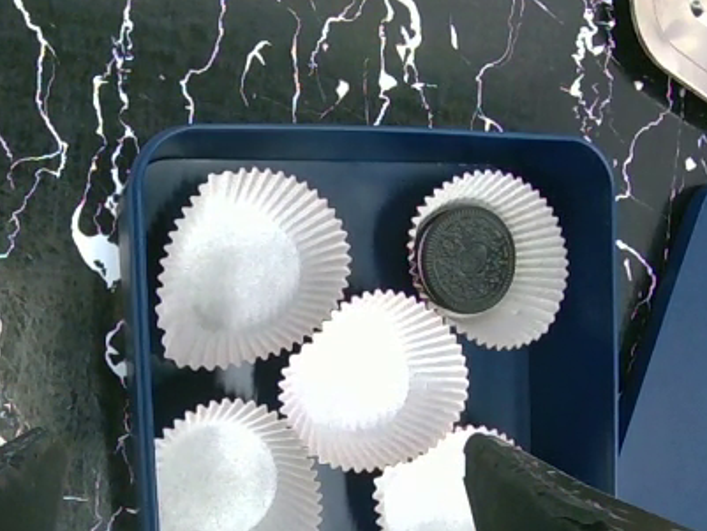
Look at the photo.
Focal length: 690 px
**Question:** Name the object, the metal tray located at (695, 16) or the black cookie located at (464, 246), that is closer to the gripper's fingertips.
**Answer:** the black cookie

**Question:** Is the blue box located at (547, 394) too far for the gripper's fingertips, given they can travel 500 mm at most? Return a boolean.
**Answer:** false

